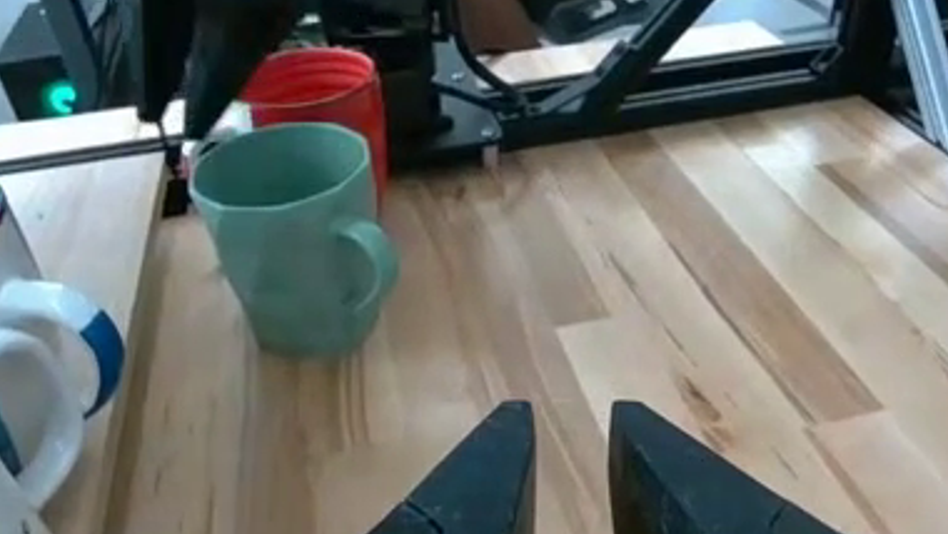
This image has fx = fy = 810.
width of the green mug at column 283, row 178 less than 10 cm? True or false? true
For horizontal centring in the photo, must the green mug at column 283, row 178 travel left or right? right
